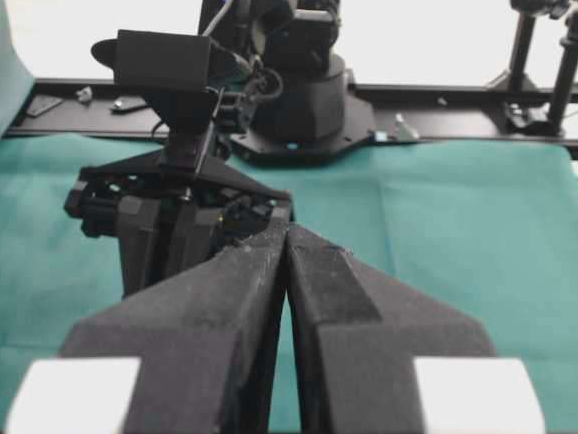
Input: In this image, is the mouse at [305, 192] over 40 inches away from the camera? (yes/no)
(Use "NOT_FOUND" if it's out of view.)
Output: NOT_FOUND
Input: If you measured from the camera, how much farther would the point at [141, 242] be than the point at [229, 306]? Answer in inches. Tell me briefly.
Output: Around 10.2 inches, I think.
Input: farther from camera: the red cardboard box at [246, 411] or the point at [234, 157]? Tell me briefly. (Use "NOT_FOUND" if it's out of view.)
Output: NOT_FOUND
